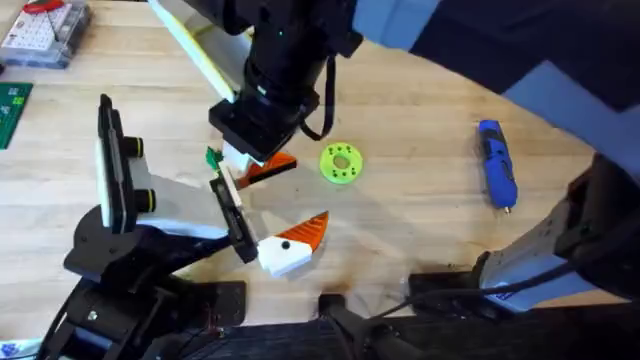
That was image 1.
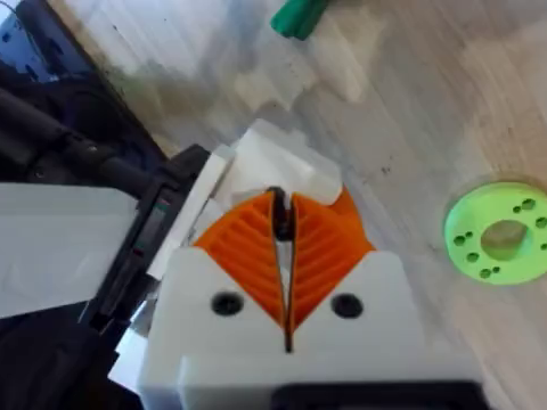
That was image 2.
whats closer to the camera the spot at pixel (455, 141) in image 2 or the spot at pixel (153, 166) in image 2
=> The spot at pixel (455, 141) in image 2.
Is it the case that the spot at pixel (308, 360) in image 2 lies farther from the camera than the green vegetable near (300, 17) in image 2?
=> No.
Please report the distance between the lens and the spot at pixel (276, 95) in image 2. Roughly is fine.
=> 35 cm.
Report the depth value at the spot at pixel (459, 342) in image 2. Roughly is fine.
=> 40 cm.
